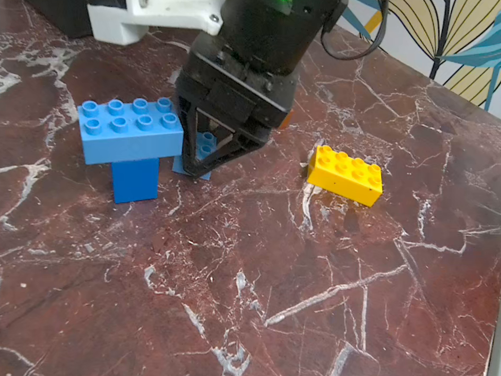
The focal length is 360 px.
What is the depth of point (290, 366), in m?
0.22
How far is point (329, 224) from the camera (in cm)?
30.7
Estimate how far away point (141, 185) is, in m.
0.26
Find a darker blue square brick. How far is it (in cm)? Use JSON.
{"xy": [136, 180], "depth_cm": 25.7}
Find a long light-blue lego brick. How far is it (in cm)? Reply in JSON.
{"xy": [129, 133], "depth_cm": 22.4}
